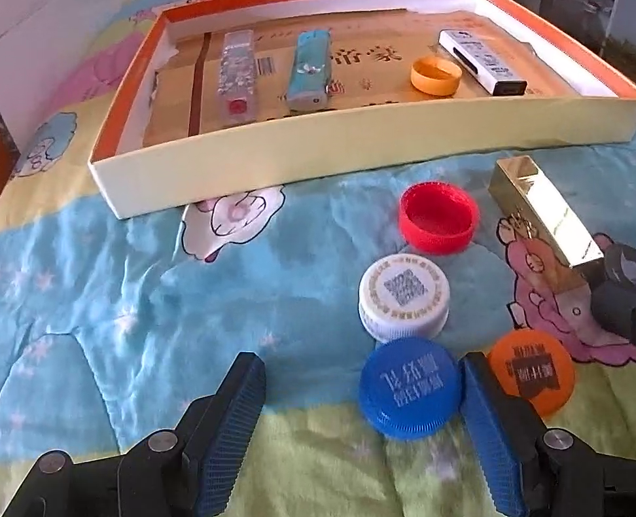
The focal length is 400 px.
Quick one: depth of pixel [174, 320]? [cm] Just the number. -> 13.6
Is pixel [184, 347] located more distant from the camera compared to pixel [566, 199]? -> No.
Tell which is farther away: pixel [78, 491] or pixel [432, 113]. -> pixel [432, 113]
